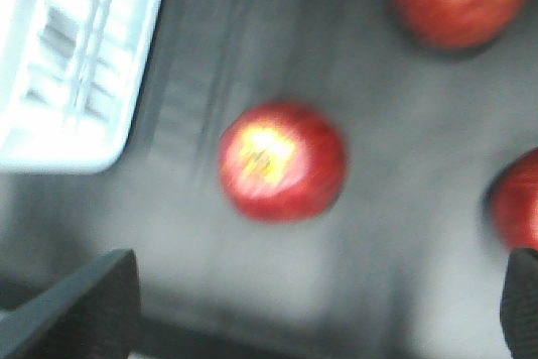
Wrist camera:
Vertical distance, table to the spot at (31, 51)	0.122 m
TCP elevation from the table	0.200 m
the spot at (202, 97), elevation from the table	0.000 m
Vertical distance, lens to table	0.322 m
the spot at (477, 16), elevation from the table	0.060 m
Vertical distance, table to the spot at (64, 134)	0.074 m
